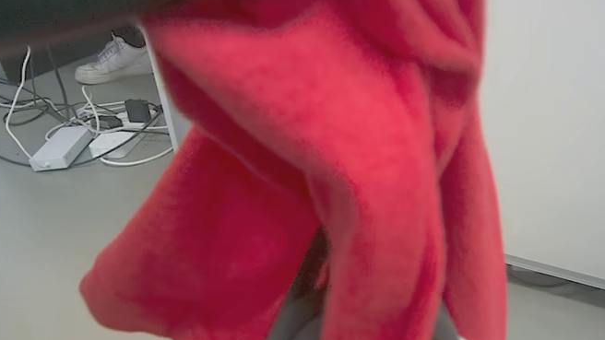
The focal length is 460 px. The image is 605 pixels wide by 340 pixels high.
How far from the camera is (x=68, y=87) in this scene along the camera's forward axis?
1.669 m

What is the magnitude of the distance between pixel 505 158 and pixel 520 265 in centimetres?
21.0

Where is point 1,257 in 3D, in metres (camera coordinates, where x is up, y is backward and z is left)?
(-0.178, -0.962, 0.601)

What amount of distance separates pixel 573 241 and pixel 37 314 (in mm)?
906

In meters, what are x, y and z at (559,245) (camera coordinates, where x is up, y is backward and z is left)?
(-0.120, -0.664, -0.409)

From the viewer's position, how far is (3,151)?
4.457ft

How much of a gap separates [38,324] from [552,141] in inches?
34.49

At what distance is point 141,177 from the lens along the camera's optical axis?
1179mm

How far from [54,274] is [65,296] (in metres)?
0.073

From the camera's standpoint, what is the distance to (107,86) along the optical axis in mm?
1717

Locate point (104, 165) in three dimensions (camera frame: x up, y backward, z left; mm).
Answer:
(9, -1247, 510)

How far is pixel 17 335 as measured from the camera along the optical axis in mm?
781

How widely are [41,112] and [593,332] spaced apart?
64.39 inches

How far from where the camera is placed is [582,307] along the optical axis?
0.705 meters

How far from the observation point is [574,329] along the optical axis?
66.8 centimetres

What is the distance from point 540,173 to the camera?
626 millimetres

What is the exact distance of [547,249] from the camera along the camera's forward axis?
26.69 inches

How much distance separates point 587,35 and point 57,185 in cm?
116.4
